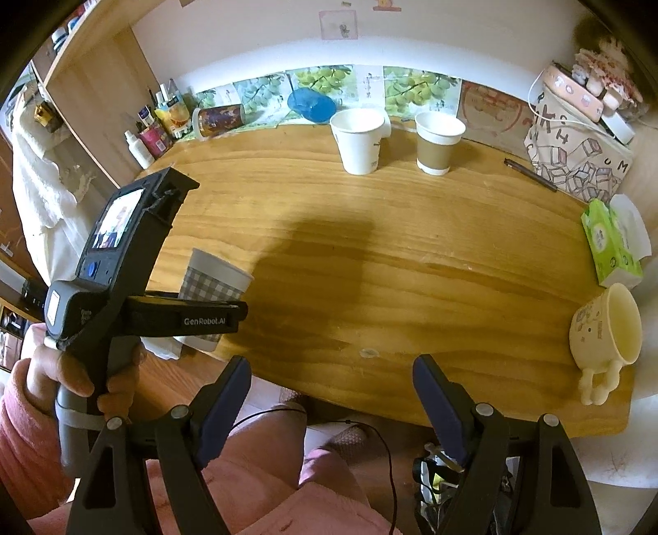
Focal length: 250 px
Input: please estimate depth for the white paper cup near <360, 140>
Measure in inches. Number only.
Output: 11.0
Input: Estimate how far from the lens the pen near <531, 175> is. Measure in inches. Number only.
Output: 12.0
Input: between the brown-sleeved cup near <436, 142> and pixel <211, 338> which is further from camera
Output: brown-sleeved cup near <436, 142>
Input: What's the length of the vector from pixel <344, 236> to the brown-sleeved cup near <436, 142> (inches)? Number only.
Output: 7.0
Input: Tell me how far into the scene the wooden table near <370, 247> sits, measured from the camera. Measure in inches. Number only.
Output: 11.4
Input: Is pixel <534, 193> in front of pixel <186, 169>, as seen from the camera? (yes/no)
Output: yes
